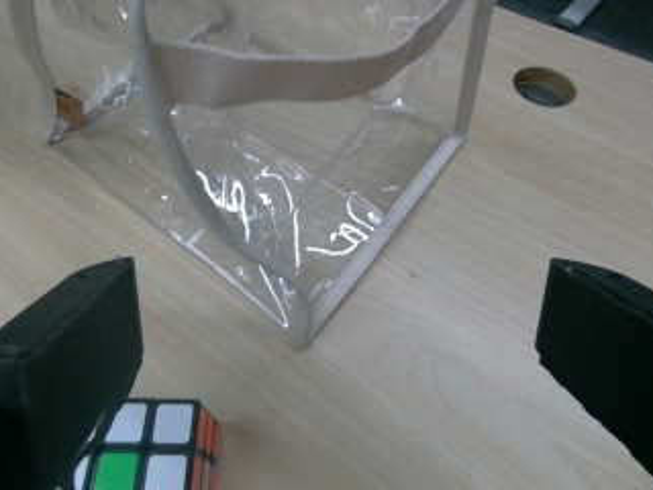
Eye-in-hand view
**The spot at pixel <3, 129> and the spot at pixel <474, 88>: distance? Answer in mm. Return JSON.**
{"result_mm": 344}

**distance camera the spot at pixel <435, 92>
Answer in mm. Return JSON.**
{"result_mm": 361}

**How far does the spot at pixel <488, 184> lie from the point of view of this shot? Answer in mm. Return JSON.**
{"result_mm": 314}

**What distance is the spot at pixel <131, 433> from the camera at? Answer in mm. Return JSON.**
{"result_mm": 166}

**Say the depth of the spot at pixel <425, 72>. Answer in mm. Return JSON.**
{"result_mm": 376}

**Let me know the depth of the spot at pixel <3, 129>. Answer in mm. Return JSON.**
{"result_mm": 322}

